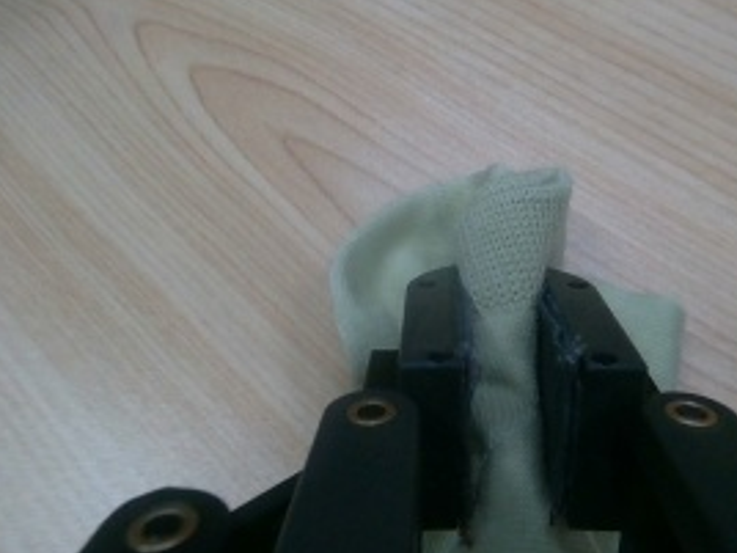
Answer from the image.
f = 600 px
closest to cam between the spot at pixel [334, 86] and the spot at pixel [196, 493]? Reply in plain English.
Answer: The spot at pixel [196, 493] is nearer.
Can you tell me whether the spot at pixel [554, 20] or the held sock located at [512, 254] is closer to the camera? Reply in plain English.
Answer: That would be the held sock located at [512, 254].
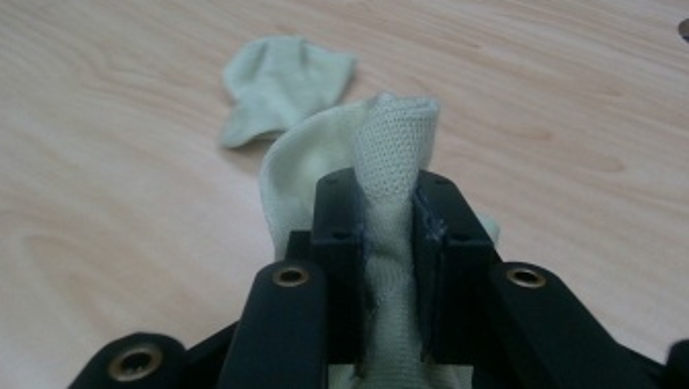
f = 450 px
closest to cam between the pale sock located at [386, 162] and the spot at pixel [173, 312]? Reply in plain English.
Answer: The pale sock located at [386, 162] is nearer.
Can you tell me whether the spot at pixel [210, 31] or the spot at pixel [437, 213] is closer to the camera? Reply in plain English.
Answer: That would be the spot at pixel [437, 213].
